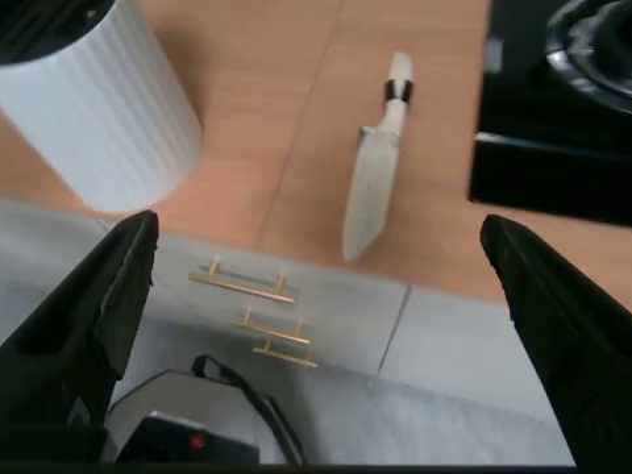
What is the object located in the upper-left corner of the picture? It is a white, ribbed, cylindrical container with a dark interior.
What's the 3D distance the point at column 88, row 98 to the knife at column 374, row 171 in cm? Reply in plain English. 25.4 cm or so.
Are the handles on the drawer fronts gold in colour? Yes, they are gold.
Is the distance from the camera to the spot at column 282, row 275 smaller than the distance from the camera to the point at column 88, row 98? no
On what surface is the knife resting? The knife is resting on the wooden countertop.
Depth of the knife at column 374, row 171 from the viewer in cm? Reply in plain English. Maybe 41.5 cm.
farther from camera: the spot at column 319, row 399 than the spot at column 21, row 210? yes
